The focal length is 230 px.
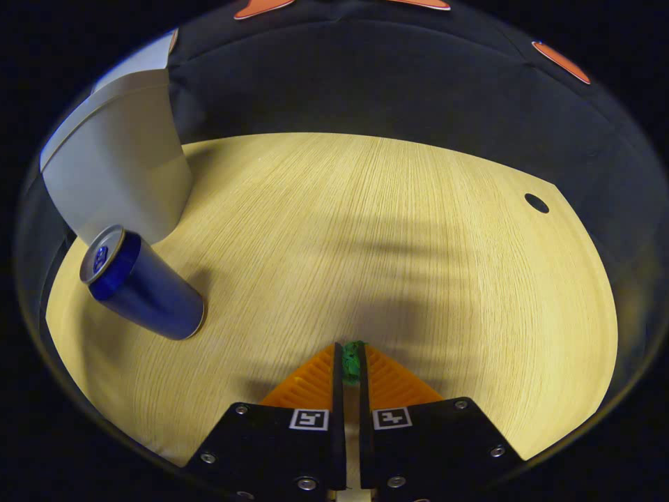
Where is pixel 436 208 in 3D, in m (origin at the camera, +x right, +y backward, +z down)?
(0.103, -0.205, -0.049)

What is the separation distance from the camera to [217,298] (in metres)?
0.155

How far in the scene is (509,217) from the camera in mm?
198

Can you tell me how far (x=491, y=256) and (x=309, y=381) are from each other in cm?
18.7

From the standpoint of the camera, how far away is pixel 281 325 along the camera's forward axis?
0.141 meters

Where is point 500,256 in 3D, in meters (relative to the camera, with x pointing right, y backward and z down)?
(0.155, -0.166, 0.004)

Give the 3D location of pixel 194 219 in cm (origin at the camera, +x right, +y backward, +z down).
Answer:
(-15.8, -21.4, -4.2)

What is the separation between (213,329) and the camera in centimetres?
13.9

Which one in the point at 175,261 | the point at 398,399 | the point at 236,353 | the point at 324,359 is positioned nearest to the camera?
the point at 398,399

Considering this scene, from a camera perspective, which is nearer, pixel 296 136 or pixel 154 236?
pixel 154 236

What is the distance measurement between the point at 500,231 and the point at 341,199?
0.172m

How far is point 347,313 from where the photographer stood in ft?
0.475

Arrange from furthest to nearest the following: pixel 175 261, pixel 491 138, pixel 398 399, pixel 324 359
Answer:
pixel 491 138 > pixel 175 261 > pixel 324 359 > pixel 398 399

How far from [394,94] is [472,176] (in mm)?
184

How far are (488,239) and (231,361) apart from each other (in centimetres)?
25.0

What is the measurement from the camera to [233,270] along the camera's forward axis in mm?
171

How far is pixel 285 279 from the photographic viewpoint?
0.163m

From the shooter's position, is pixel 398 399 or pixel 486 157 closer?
pixel 398 399

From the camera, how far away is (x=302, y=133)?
1.114 ft

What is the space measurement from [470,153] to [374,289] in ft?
1.082

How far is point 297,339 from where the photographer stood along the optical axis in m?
0.135

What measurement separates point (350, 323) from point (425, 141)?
0.339m

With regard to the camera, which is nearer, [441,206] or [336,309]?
[336,309]
